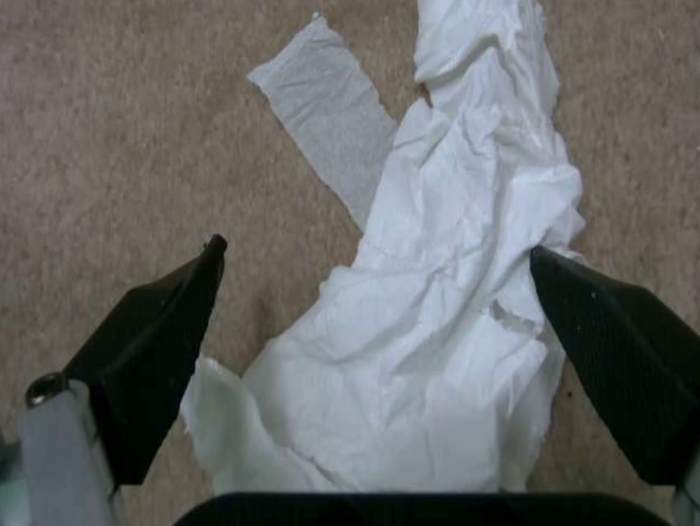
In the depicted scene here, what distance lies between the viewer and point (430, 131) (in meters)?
0.136

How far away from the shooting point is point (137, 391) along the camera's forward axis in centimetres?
7.8

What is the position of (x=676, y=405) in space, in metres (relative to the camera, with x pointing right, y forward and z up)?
(0.065, 0.070, -0.021)

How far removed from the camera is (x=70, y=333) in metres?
0.148

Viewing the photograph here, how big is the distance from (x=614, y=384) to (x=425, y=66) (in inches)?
4.03

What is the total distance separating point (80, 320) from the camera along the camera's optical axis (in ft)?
0.488

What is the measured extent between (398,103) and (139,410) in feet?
0.405

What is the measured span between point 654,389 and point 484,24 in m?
0.107

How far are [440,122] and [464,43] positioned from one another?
2.4 centimetres

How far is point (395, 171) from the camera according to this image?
136 millimetres

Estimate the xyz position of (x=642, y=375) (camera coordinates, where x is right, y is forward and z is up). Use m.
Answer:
(0.064, 0.077, -0.018)

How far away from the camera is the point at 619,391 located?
8.4cm

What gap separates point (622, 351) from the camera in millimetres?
82

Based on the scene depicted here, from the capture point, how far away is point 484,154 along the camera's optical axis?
4.88 inches

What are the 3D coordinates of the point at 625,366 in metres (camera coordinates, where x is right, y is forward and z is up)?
(0.064, 0.082, -0.018)

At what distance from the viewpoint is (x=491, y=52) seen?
5.25 inches
